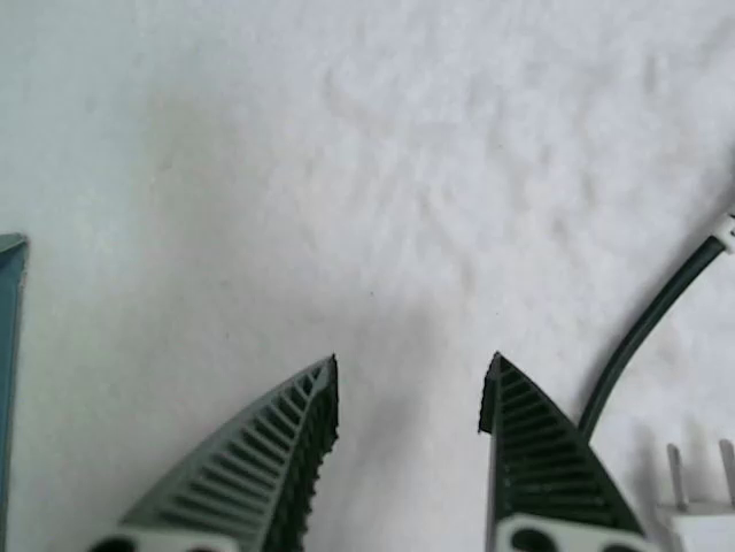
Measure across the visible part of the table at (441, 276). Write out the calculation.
Physical size ≈ 20.2 cm
Endpoints: (29, 276), (668, 276)
Size in pixels = 668 − 29 = 639 px
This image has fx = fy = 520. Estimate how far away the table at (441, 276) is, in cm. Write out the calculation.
Depth = focal length × physical size ÷ size in pixels = 520 × 20.2 ÷ 639 = 16.4 cm
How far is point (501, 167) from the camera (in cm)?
15.3
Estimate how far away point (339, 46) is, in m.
0.169
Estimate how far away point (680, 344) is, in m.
0.137
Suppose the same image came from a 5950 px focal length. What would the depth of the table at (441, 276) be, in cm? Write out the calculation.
Depth = focal length × physical size ÷ size in pixels = 5950 × 20.2 ÷ 639 = 188.1 cm
